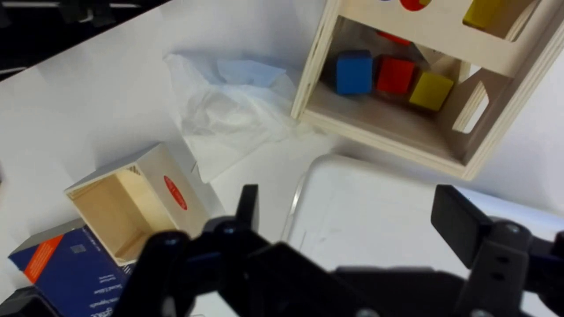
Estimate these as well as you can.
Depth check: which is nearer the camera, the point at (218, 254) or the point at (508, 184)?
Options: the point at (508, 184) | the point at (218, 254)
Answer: the point at (218, 254)
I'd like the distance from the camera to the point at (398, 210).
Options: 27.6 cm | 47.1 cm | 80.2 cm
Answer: 27.6 cm
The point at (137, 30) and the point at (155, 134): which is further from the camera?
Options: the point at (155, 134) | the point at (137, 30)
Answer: the point at (155, 134)
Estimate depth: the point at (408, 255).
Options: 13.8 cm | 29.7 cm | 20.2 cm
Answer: 29.7 cm
